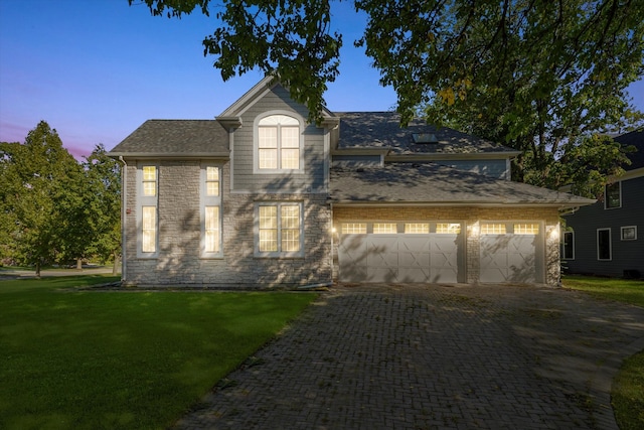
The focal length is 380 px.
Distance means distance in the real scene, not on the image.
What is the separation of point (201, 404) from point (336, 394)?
1.73 metres

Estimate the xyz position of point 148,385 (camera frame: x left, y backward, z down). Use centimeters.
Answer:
(240, -528, 236)

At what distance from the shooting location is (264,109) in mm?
15258

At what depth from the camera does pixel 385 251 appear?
52.7 feet

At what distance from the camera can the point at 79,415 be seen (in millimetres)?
4391

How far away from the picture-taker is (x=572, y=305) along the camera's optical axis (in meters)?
11.7

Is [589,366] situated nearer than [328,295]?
Yes

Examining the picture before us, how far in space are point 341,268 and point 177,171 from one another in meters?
7.92

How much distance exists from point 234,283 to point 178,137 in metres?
7.17

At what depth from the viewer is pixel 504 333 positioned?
27.0 feet

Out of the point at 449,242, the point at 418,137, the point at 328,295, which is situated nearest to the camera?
the point at 328,295

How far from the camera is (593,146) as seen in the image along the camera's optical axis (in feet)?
63.8

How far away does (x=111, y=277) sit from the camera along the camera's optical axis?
2491cm

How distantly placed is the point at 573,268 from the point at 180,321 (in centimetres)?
2616

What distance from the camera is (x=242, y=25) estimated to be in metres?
6.17

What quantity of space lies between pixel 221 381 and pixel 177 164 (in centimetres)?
1209

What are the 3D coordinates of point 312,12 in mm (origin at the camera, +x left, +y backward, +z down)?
(160, -6371, -3380)

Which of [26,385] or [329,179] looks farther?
[329,179]

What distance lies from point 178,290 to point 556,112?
13277 millimetres

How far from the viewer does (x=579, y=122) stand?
19.4 metres

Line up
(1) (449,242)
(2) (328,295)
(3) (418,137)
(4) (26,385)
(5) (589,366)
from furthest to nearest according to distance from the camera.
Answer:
(3) (418,137) → (1) (449,242) → (2) (328,295) → (5) (589,366) → (4) (26,385)

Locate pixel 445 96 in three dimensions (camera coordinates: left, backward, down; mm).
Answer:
(-2269, -7020, -2186)

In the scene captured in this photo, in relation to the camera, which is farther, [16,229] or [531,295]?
[16,229]
